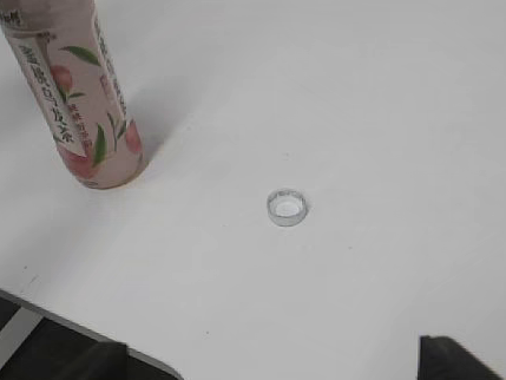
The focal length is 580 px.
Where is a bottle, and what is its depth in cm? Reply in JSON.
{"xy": [56, 38], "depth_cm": 34.9}
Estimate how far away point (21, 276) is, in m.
0.42
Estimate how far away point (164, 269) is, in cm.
41.8
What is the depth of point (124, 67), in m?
0.56
